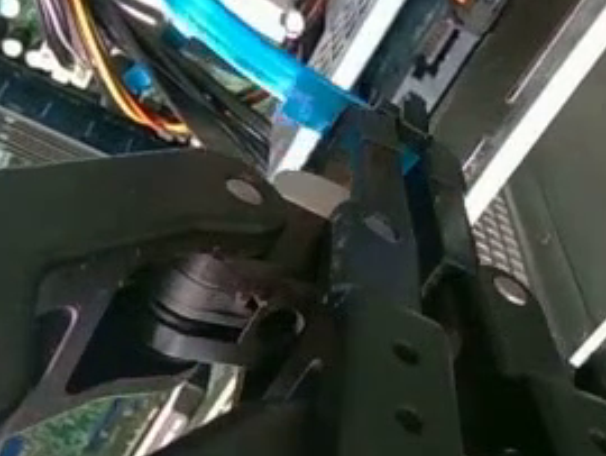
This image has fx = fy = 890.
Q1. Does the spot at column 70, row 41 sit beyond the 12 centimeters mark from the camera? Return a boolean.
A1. True

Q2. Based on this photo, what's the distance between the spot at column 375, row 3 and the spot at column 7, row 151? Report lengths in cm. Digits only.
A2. 20.6

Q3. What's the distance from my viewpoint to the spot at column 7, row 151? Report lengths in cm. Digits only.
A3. 34.3

